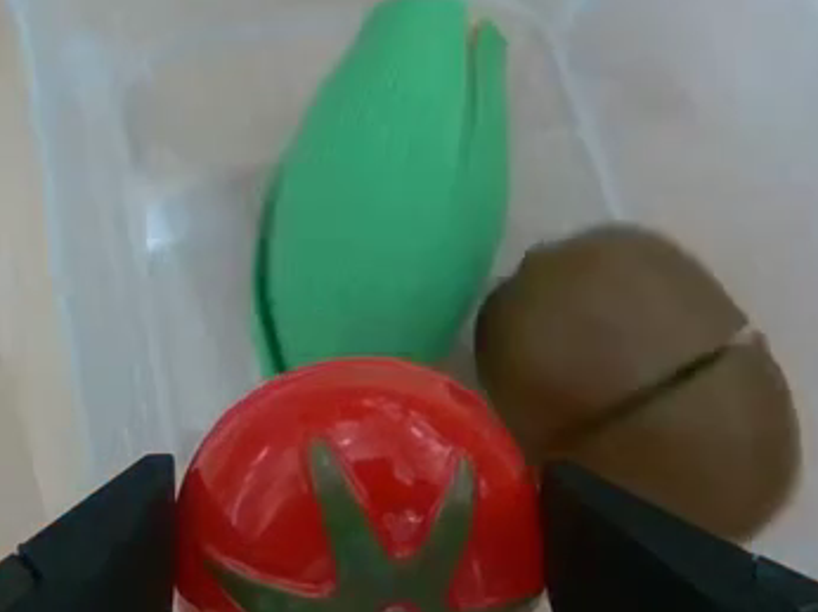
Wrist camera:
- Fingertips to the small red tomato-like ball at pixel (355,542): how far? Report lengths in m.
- roughly 0.016 m
